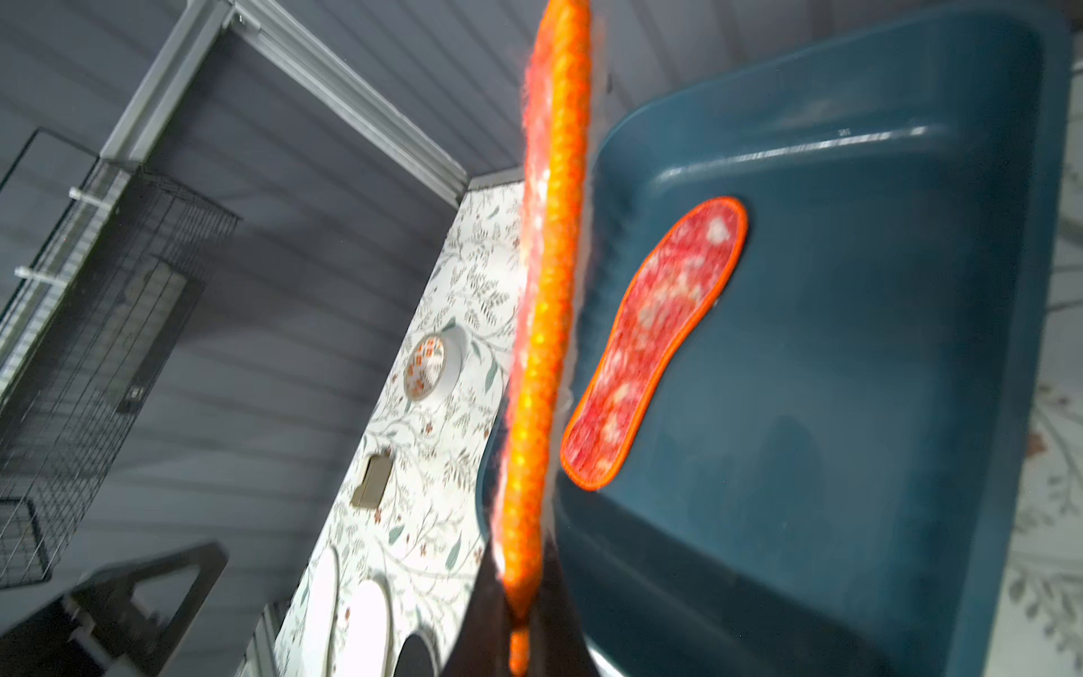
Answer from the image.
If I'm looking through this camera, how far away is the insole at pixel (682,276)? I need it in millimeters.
~296 mm
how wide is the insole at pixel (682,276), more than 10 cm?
No
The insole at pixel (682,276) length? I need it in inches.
~9.4 in
